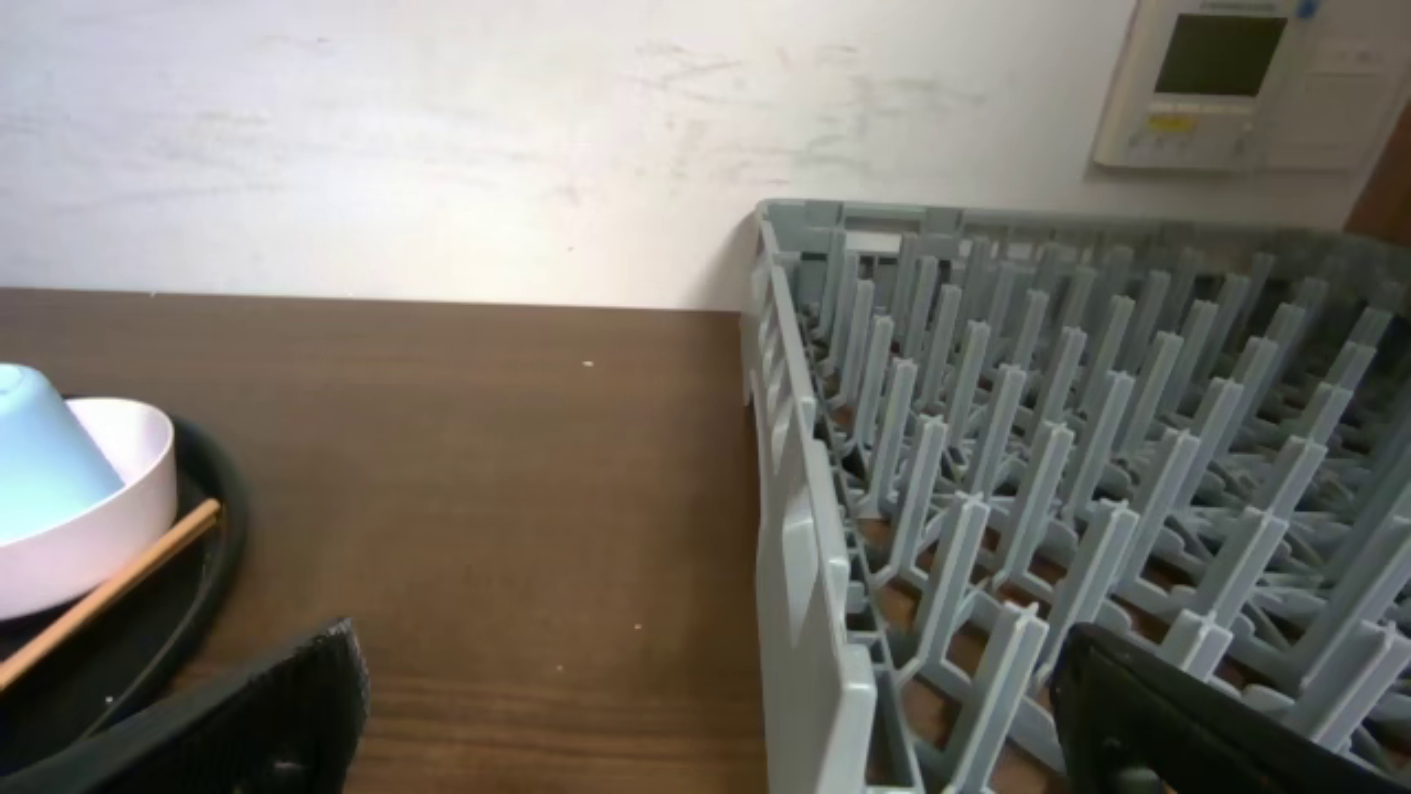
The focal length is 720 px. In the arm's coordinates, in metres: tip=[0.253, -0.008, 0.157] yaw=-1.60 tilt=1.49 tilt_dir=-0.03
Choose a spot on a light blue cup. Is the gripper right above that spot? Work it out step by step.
Light blue cup: pixel (60, 477)
Where the gripper would land: below the picture
Gap right in the picture: about -0.273 m
Gap up in the picture: about 0.179 m
Picture right, in the arm's axes = (cos(yaw), sin(yaw)) = (cos(-1.60), sin(-1.60)) = (-0.029, -1.000)
Picture up, in the arm's axes = (-sin(yaw), cos(yaw)) = (1.000, -0.029)
Move = gap right * picture right + gap up * picture up = -0.273 * (-0.029, -1.000) + 0.179 * (1.000, -0.029) = (0.187, 0.268) m
New position = tip + move = (0.253, -0.008) + (0.187, 0.268) = (0.440, 0.260) m
Length of the move = sqrt(0.187^2 + 0.268^2) = 0.327 m
Lined up (within 0.02 m)? 0.327 >= 0.02, so no
